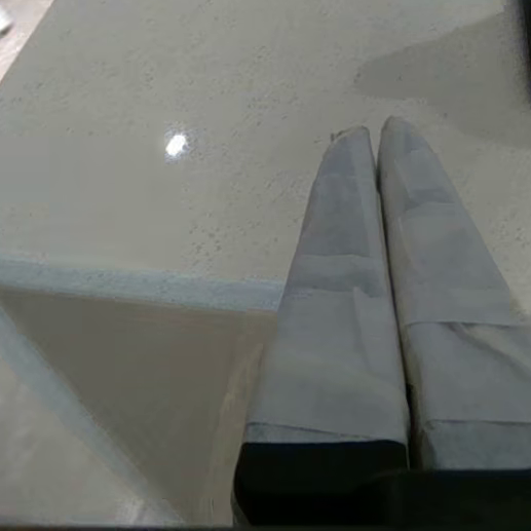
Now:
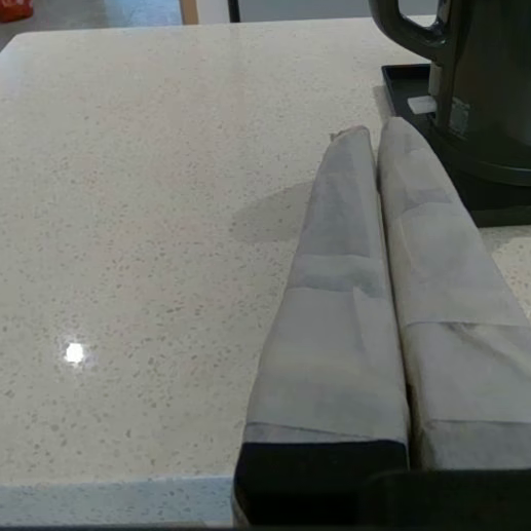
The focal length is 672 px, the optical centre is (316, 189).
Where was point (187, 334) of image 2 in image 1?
[313, 173]
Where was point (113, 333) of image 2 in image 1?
[253, 165]
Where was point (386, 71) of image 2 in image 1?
out of view
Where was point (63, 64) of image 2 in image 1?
out of view
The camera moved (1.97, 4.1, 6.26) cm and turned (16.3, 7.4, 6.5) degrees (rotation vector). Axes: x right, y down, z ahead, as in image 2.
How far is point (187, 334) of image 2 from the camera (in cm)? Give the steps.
Same point in image 1: (313, 173)
Lens distortion: small
Without the rotation = (313, 173) rotated by (-16.3, -7.4, -6.5) degrees = (233, 374)
Disparity in x = 233 - 187 = 46 px
Pixels from centre = 233 - 316 = -83 px
Depth = (focal length · move right - pixels from centre · move ahead) / disparity = (672 · 1.97 - (-83) · 6.26) / 46 = (1323.84 - (-519.58)) / 46 = 1843.42 / 46 = 40.1 cm
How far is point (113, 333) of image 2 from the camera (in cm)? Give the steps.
Same point in image 1: (253, 165)
Lens distortion: small
Without the rotation = (253, 165) rotated by (-16.3, -7.4, -6.5) degrees = (169, 374)
Disparity in x = 169 - 113 = 56 px
Pixels from centre = 169 - 316 = -147 px
Depth = (focal length · move right - pixels from centre · move ahead) / disparity = (672 · 1.97 - (-147) · 6.26) / 56 = (1323.84 - (-920.22)) / 56 = 2244.06 / 56 = 40.1 cm
